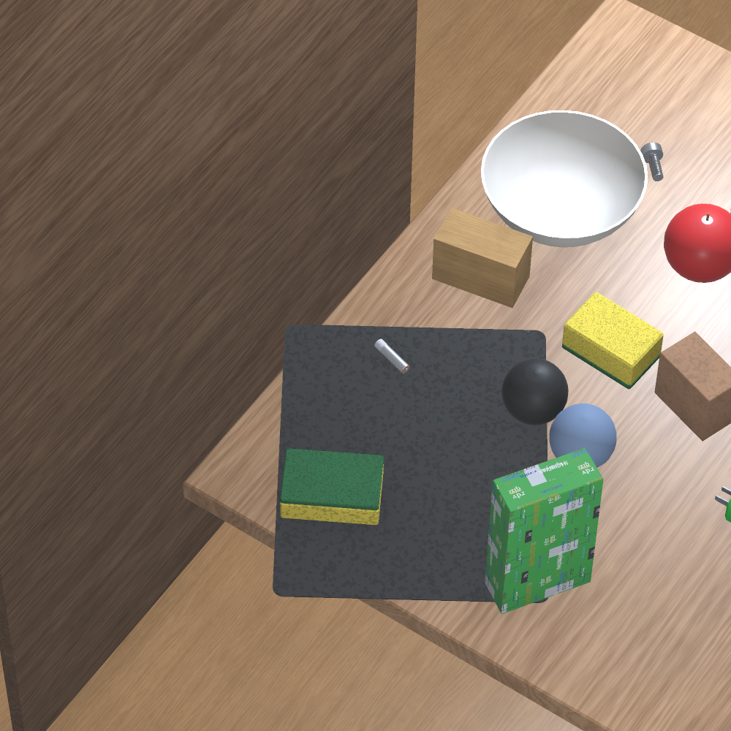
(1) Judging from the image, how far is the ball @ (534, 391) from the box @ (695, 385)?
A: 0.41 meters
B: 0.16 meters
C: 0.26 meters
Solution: B
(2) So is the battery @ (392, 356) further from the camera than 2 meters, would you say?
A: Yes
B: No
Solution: A
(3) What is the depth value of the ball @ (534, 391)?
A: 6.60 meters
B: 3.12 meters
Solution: B
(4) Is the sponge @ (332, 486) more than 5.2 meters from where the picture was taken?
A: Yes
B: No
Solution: B
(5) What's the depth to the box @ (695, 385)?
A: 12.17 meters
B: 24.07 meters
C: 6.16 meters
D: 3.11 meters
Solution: D
